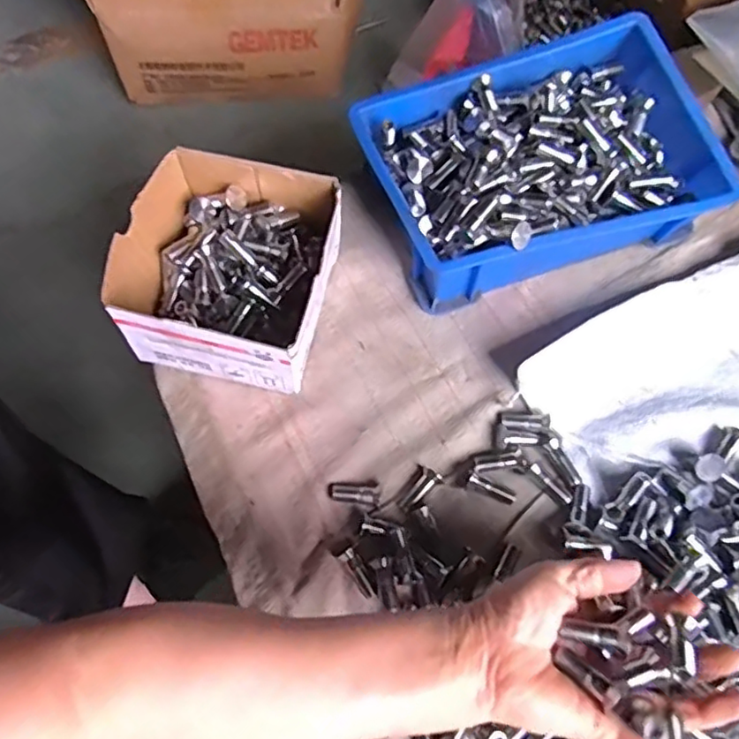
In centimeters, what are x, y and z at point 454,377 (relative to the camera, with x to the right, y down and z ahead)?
(6.5, 0.6, 48.6)

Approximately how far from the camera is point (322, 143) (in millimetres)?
1087

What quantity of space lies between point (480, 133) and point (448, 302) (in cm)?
13.4

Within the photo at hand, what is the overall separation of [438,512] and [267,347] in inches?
6.44

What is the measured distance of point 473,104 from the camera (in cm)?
50.4

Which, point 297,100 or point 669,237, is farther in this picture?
point 297,100

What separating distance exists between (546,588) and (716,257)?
35.1 cm

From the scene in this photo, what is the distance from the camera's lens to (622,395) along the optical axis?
0.488 meters

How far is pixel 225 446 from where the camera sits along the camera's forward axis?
459mm

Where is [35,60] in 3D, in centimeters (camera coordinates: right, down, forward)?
(-58.4, -54.1, 108.3)

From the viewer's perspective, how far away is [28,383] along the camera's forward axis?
2.849 feet

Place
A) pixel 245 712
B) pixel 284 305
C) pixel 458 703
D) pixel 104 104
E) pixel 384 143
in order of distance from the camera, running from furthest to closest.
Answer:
pixel 104 104
pixel 384 143
pixel 284 305
pixel 458 703
pixel 245 712

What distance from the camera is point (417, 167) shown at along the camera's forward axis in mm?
491

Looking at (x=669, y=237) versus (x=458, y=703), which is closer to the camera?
(x=458, y=703)

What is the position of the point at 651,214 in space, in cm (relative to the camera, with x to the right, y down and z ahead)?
(21.1, -11.6, 47.0)

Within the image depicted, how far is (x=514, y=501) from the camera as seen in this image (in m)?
0.449

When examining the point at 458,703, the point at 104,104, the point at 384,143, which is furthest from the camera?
the point at 104,104

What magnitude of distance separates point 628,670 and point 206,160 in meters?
0.431

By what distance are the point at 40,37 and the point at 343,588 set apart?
3.803 feet

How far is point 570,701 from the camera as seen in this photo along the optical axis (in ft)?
1.026

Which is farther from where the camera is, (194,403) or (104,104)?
(104,104)

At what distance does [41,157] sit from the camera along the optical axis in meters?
1.004

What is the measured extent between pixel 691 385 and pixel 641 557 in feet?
0.500
